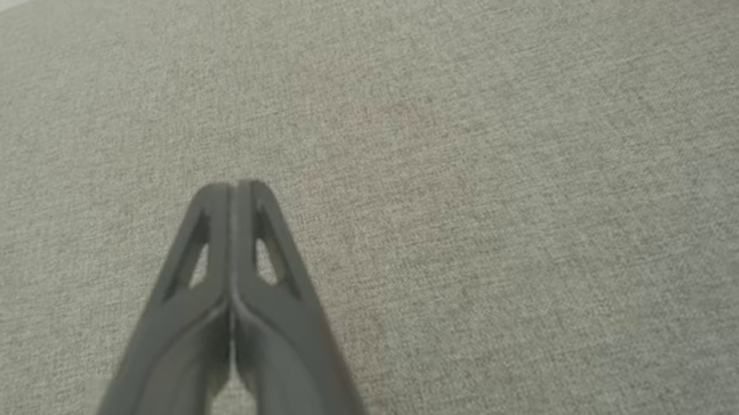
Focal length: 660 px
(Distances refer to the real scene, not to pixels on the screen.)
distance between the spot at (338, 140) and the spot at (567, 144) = 0.08 m
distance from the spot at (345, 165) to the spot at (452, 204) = 0.04 m
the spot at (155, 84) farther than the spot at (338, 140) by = 0.05 m
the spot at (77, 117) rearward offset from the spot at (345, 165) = 0.05 m
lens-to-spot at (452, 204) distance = 0.21 m
